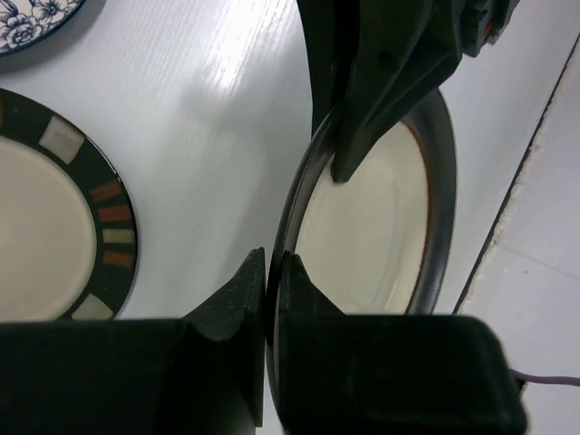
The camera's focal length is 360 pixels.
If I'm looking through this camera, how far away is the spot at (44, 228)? Depth: 274 mm.
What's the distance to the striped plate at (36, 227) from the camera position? Around 273 mm.
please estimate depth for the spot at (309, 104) 311 mm, roughly.
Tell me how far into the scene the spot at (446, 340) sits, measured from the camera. The camera is 33 mm from the spot at (446, 340).
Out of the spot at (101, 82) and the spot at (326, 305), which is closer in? The spot at (326, 305) is nearer the lens.
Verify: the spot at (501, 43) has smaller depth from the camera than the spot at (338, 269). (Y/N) N
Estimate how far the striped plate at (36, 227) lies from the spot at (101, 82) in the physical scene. Straight line: 123 mm.
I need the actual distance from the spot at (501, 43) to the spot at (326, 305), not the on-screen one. Straight line: 372 mm.
